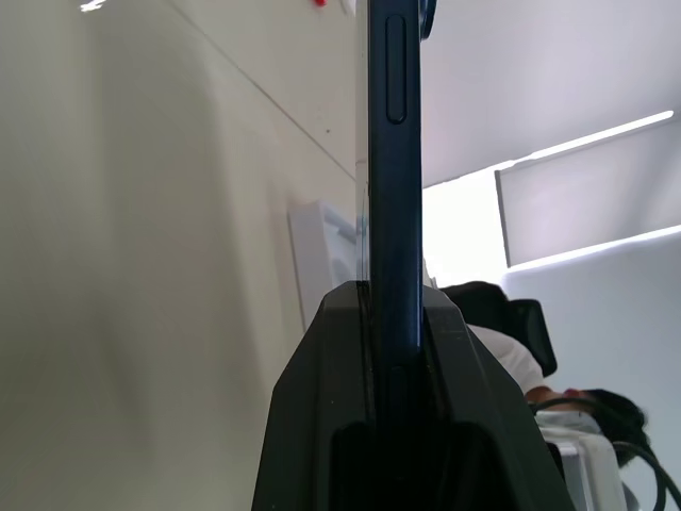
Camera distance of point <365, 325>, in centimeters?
About 7 centimeters.
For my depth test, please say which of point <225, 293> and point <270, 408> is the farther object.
My answer is point <225, 293>.
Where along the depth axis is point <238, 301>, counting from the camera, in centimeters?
About 19 centimeters.
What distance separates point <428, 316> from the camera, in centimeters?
Looks like 7 centimeters.
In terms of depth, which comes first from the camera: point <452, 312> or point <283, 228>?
Point <452, 312> is nearer.
